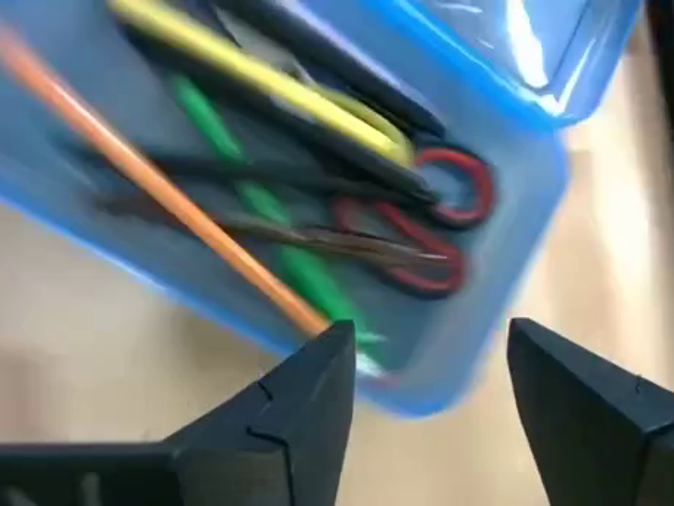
Which direction should the gripper move sideways to give the green pen @ (266, 202) a wide berth? Answer: right
Is the orange pencil @ (145, 168) to the left of the fingers? Answer: yep
